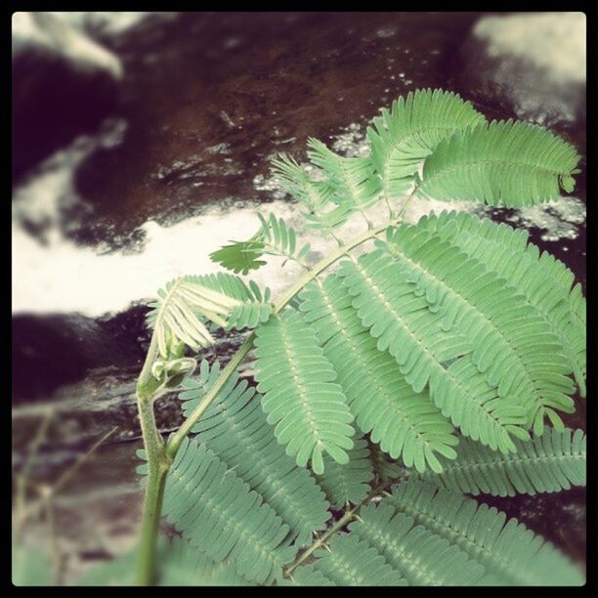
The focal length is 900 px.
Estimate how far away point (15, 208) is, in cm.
36.4
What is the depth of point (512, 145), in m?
0.304
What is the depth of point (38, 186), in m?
0.374
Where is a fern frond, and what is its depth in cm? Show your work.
Position in the image: (488, 324)
Edge pixels: (400, 227), (564, 410)
Span in the image = √((564 - 400)² + (410 - 227)²) = 246 px
Actual span ≈ 7.4 cm
Depth = focal length × actual span / span in the image = 900 × 7.4 / 246 = 27.1 cm
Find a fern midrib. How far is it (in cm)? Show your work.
Position in the image: (251, 338)
Edge pixels: (167, 453), (411, 195)
Span in the image = √((411 - 167)² + (453 - 195)²) = 355 px
Actual span ≈ 11.2 cm
Depth = focal length × actual span / span in the image = 900 × 11.2 / 355 = 28.4 cm
